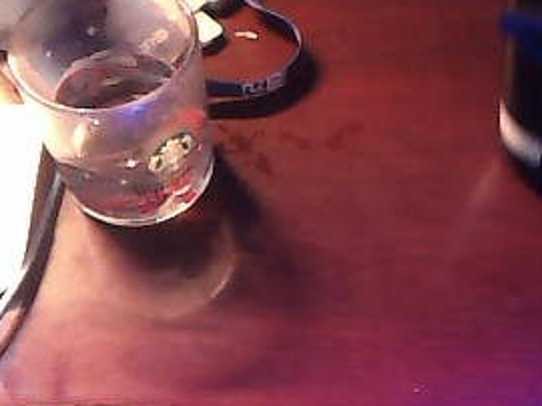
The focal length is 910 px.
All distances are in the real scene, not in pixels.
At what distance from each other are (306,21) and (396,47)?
0.054m

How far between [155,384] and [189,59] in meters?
0.142

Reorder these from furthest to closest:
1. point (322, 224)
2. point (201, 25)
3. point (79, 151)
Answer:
1. point (201, 25)
2. point (322, 224)
3. point (79, 151)

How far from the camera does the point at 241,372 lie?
0.403 m

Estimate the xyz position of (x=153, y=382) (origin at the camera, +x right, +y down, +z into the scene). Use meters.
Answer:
(-0.051, 0.079, 0.403)

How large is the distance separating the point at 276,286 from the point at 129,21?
0.136m

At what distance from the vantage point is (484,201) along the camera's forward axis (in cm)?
44.4

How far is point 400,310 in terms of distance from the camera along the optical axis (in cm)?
41.5

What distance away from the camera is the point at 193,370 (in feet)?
1.328

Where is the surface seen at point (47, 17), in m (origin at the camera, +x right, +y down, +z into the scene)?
(-0.096, -0.080, 0.402)

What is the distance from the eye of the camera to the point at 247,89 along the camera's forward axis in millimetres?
481

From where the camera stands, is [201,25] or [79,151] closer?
[79,151]

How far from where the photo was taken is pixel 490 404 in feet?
1.272

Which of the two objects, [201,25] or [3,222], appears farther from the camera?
[201,25]

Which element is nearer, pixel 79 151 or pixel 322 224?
pixel 79 151

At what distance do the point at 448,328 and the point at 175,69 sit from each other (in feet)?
0.547

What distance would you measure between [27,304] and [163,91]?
0.408 feet

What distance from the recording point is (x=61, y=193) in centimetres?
45.8

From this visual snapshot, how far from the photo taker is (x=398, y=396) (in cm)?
39.2

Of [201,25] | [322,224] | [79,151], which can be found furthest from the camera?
[201,25]

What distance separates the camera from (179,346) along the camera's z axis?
1.349 ft

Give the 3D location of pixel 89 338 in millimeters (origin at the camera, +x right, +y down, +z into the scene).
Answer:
(-81, 61, 416)

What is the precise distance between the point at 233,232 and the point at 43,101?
11.4cm
